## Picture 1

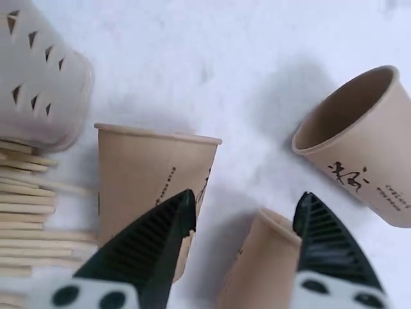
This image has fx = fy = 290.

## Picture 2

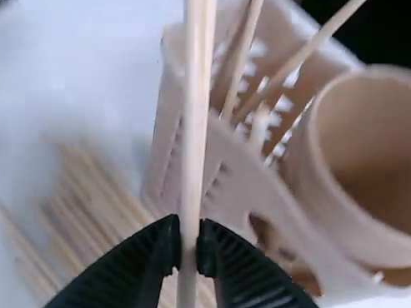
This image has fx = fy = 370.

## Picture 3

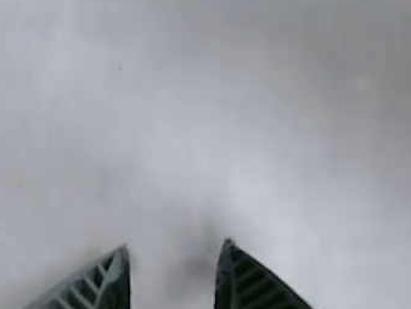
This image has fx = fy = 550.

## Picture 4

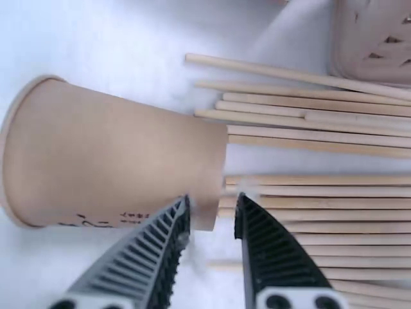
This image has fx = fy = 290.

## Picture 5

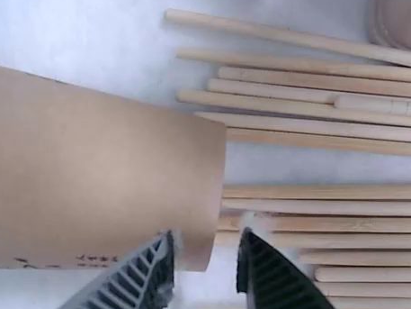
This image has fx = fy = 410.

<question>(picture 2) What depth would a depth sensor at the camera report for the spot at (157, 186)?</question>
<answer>Approximately 0.266 m.</answer>
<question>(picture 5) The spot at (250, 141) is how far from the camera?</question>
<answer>Approximately 0.176 m.</answer>
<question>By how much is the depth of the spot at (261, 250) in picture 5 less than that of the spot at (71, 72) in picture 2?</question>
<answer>0.219 m.</answer>
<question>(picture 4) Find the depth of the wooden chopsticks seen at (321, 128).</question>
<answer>Approximately 0.165 m.</answer>
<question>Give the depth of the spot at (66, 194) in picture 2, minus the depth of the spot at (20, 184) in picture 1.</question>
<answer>0.087 m.</answer>
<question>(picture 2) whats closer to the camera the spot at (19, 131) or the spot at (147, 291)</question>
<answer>The spot at (147, 291).</answer>
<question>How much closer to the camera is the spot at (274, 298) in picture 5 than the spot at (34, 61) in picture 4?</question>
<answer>0.097 m.</answer>
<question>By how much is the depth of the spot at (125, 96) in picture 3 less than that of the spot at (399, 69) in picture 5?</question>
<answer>0.038 m.</answer>
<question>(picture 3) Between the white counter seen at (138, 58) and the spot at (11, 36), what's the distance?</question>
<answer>Approximately 0.033 m.</answer>
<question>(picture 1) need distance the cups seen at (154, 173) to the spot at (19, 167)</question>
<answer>Approximately 0.111 m.</answer>
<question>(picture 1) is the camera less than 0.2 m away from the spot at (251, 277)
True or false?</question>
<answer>True.</answer>
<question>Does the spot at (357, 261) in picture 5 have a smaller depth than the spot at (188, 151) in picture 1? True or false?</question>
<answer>False.</answer>
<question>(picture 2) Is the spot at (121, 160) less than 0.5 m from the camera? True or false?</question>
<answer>True.</answer>
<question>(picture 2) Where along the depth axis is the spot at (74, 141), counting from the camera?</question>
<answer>Approximately 0.306 m.</answer>
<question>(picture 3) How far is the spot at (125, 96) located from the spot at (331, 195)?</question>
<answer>Approximately 0.055 m.</answer>
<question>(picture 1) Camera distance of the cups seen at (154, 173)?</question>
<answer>Approximately 0.144 m.</answer>
